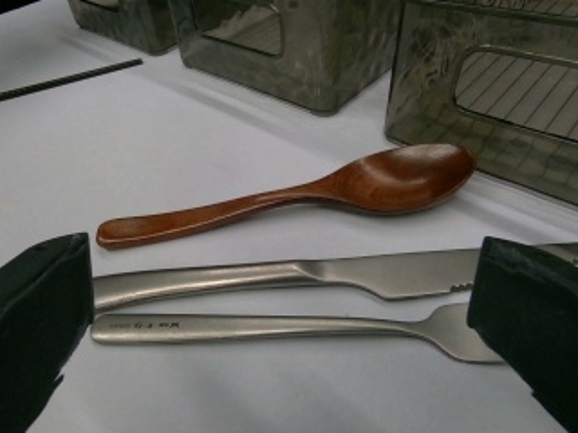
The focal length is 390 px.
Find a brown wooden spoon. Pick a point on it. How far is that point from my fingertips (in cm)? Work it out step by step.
Where the fingertips would meet: at (270, 239), depth ≈ 11.2 cm
Brown wooden spoon: at (264, 204), depth ≈ 18.9 cm
Forward = object depth − fingertip depth = 18.9 − 11.2 = 7.7 cm
Right of the fingertips ≈ 0.3 cm
Down from the fingertips ≈ -1.2 cm
Distance = √(forward² + right² + down²) = √(7.7² + 0.3² + (-1.2)²) = 7.8 cm
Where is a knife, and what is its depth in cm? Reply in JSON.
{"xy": [309, 275], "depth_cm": 16.3}
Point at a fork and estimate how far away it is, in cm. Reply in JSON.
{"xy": [264, 327], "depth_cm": 15.2}
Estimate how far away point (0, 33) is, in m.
0.45
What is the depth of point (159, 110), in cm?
27.9
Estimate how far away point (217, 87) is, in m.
0.29
